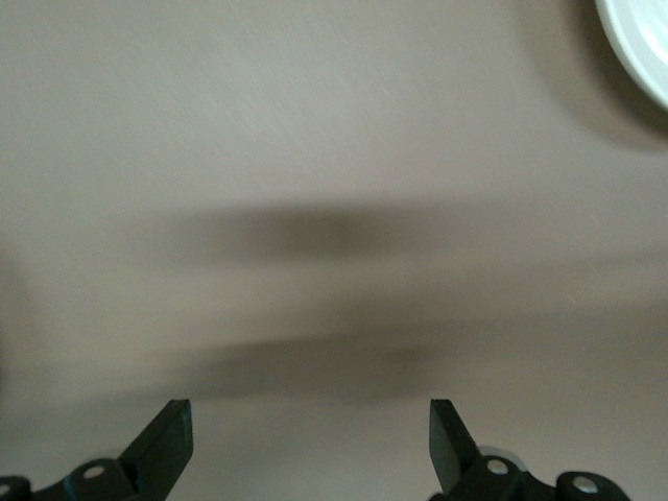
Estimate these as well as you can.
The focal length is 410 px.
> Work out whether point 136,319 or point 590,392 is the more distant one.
Between point 136,319 and point 590,392, the one lying at greater depth is point 590,392.
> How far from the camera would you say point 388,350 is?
Point 388,350 sits 0.228m from the camera.
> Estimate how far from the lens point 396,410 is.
The distance between the camera and point 396,410 comes out to 0.237m.
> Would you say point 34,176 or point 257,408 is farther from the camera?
When point 34,176 and point 257,408 are compared by camera distance, the farther is point 257,408.
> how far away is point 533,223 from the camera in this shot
Point 533,223 sits 0.218m from the camera.
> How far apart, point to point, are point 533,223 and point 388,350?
Point 533,223 and point 388,350 are 0.105m apart.
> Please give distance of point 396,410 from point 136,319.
The distance of point 396,410 from point 136,319 is about 0.154m.
